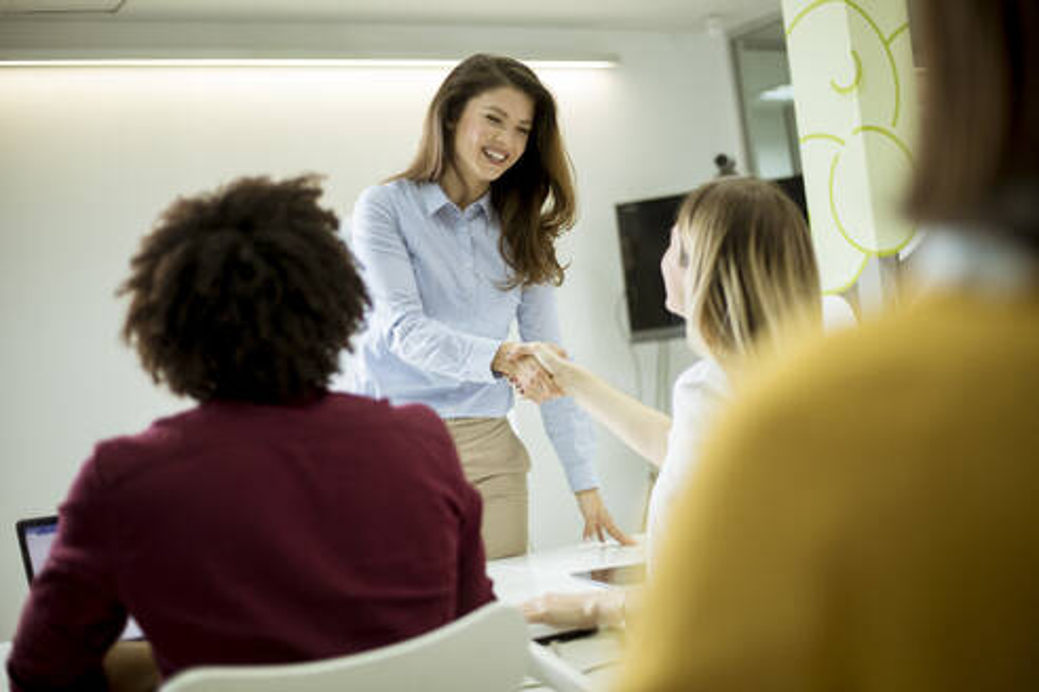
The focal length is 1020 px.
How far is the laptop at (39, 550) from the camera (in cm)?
178.7
